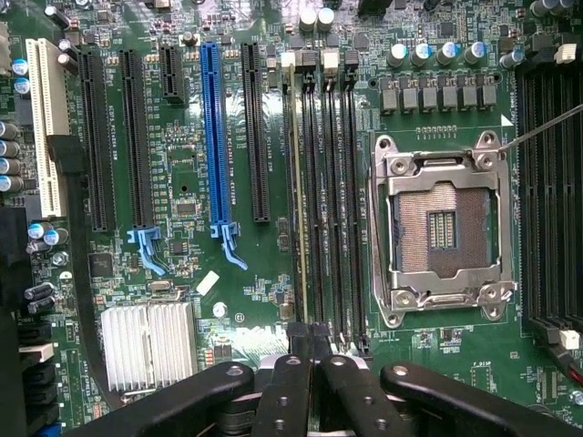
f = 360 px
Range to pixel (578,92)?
0.190 m.
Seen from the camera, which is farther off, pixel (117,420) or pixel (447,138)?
Pixel (447,138).
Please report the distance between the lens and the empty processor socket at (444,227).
0.193 m.
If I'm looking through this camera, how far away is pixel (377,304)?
0.196 m.
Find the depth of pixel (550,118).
0.191 m.
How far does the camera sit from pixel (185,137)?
0.190 m.
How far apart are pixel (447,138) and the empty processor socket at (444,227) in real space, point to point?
0.048 m.
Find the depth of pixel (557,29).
0.192 m.
